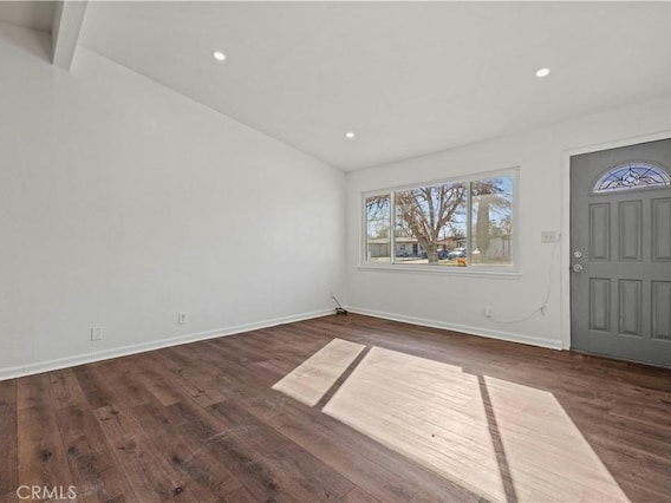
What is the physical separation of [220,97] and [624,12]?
3.85 meters

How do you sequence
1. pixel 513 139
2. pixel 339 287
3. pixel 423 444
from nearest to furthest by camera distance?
1. pixel 423 444
2. pixel 513 139
3. pixel 339 287

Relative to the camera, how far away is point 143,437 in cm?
198

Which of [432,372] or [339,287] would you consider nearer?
[432,372]

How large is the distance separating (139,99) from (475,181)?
14.2 feet

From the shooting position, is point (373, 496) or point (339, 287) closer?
point (373, 496)

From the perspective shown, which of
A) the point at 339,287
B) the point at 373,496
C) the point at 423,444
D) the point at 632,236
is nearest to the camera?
the point at 373,496

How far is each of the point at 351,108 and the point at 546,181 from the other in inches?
96.3

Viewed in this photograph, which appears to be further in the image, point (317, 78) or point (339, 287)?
point (339, 287)

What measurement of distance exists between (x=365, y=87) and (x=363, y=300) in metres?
3.54

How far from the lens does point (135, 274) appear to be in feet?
12.0

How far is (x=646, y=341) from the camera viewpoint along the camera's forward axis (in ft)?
10.6

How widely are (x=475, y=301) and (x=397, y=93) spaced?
9.27ft

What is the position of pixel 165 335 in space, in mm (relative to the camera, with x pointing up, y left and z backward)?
(-1011, 2032, -3872)

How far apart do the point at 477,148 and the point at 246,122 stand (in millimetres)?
3198

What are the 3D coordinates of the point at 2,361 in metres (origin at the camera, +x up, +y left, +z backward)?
(-0.99, 2.99, -2.89)

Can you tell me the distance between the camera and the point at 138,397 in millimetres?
2524

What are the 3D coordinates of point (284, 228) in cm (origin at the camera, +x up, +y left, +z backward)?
(36, 81, -510)

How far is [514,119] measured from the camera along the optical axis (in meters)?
3.75

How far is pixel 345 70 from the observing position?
322cm

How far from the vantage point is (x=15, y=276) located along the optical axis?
297cm

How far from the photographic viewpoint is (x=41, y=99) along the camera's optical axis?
313 cm

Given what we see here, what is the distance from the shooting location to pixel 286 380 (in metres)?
2.86
